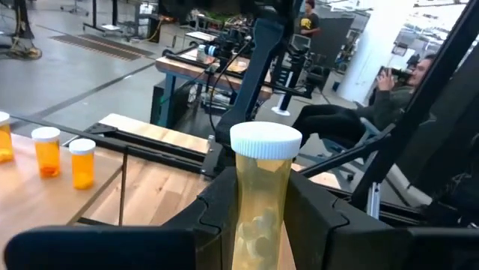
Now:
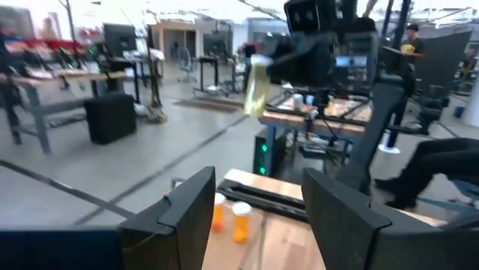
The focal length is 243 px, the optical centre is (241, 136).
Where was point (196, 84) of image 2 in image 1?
[87, 18]
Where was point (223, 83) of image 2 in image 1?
[123, 24]
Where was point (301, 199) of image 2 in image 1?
[187, 147]
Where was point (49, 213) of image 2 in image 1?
out of view
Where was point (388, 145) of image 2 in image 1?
[282, 108]
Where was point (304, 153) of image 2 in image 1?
[206, 109]
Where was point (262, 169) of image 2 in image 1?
[159, 121]
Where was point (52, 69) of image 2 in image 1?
out of view
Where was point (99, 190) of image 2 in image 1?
out of view
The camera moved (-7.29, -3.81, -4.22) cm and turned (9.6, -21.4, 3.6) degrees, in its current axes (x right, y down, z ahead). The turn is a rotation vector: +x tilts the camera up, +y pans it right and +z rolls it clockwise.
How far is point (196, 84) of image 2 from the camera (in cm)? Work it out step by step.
Same point in image 1: (87, 18)
Lens distortion: small
Corrected for the turn = (87, 18) rotated by (-9.6, 21.4, -3.6) degrees = (194, 83)
Shift in x = 194 - 196 = -2 px, too small to triangulate
Estimated depth ≈ 589.1 cm
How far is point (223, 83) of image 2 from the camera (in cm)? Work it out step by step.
Same point in image 1: (123, 24)
Lens distortion: small
Corrected for the turn = (123, 24) rotated by (-9.6, 21.4, -3.6) degrees = (221, 83)
Shift in x = 221 - 223 = -2 px, too small to triangulate
Estimated depth ≈ 577.9 cm
